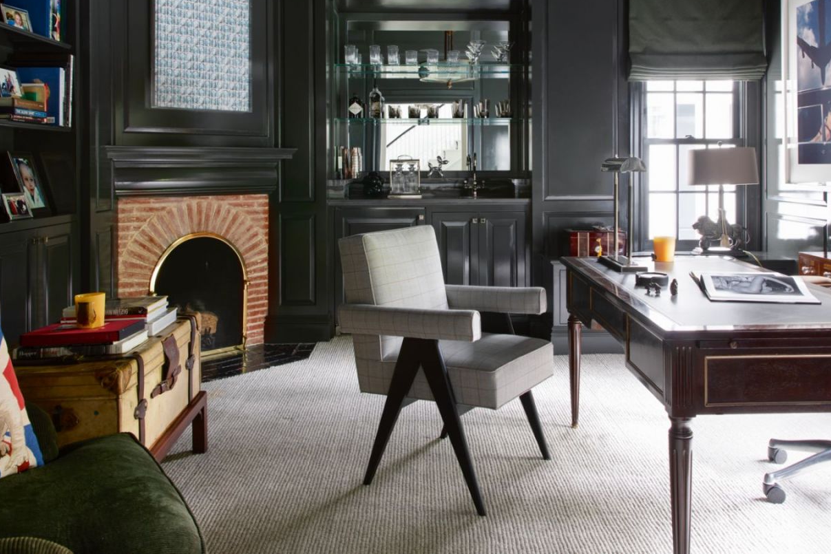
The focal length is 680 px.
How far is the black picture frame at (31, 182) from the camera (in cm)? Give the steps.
Opposite edges: (19, 155), (39, 210)
Real span ≈ 32.2 cm
Span in the image = √((39 − 19)² + (210 − 155)²) = 59 px
Distance = focal length × real span / span in the image = 680 × 32.2 / 59 = 371.1 cm
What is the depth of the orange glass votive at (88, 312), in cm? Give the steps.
Opposite edges: (90, 292), (90, 328)
Real span ≈ 13.3 cm
Span in the image = 328 − 292 = 36 px
Distance = focal length × real span / span in the image = 680 × 13.3 / 36 = 251.2 cm
